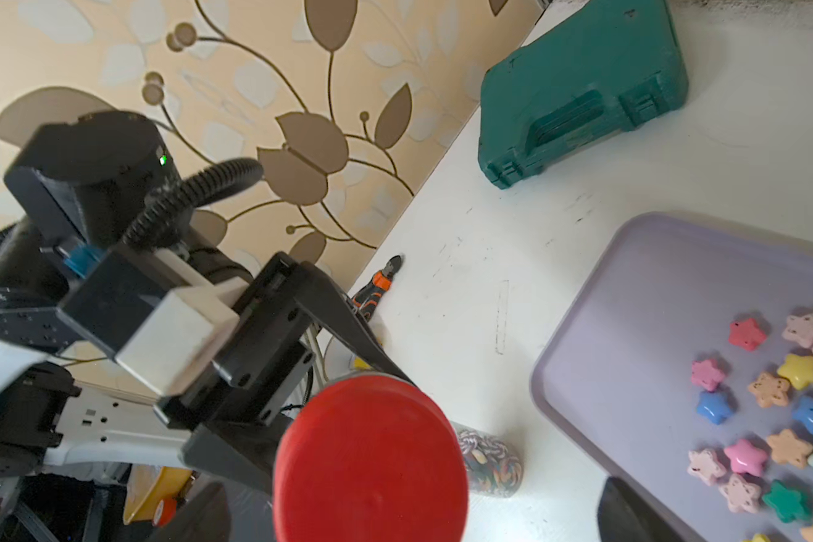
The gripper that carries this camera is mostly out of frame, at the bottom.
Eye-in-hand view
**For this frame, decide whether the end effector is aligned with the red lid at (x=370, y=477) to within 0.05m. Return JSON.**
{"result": true}

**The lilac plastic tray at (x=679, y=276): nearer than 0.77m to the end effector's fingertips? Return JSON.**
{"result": true}

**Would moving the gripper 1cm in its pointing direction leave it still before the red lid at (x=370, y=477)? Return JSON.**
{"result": true}

